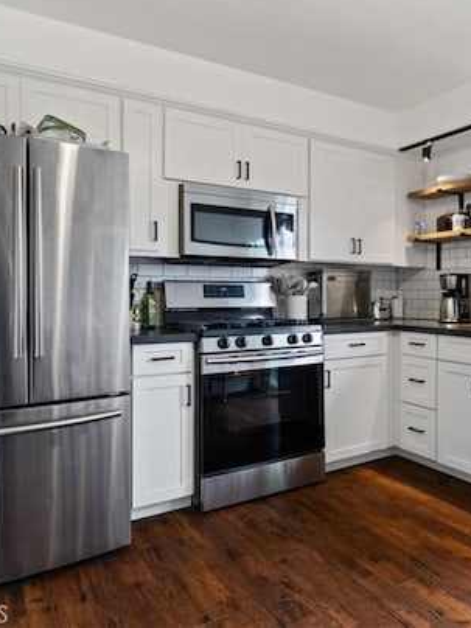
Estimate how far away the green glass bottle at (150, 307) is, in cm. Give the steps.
Endpoints: (150, 280), (150, 329)
Real size ≈ 30.2 cm
Size in pixels = 329 - 280 = 49 px
Focal length ≈ 510 px
Depth = focal length * real size / size in pixels = 510 * 30.2 / 49 = 314.3 cm
